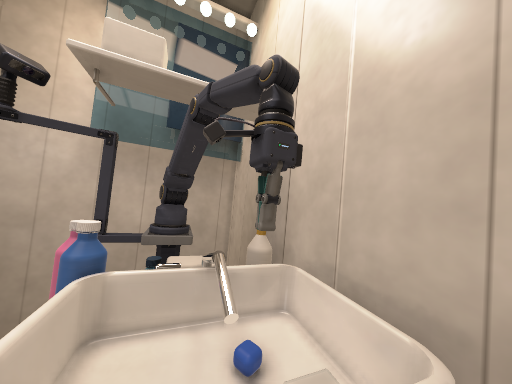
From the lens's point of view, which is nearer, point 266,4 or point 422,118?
point 422,118

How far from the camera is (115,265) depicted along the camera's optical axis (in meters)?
1.165

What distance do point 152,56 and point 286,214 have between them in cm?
72.7

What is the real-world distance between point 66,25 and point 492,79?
1.834 meters

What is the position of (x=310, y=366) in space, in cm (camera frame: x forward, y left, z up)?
(33.1, -9.7, -30.9)

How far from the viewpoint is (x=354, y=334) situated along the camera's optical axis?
0.318 metres

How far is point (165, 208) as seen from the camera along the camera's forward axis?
642mm

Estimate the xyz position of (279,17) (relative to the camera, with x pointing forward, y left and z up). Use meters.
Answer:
(0.965, -0.121, 0.901)

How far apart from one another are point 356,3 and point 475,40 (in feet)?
1.171

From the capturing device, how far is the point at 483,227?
0.250 metres

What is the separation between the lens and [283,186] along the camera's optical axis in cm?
75.0

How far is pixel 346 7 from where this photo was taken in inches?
20.78

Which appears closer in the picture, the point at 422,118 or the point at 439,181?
the point at 439,181

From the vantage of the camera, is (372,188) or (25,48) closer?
(372,188)

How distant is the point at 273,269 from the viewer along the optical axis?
0.495m

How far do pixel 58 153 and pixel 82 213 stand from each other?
363 mm

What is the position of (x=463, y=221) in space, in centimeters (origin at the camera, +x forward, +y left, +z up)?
(26.8, -29.8, -4.2)

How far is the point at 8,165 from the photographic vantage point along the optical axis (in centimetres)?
99.1

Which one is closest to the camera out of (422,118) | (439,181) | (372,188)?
(439,181)

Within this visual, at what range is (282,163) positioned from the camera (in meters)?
0.266

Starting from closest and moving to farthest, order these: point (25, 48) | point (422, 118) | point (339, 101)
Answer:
1. point (422, 118)
2. point (339, 101)
3. point (25, 48)

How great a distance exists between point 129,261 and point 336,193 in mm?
1312

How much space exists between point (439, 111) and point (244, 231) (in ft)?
3.177
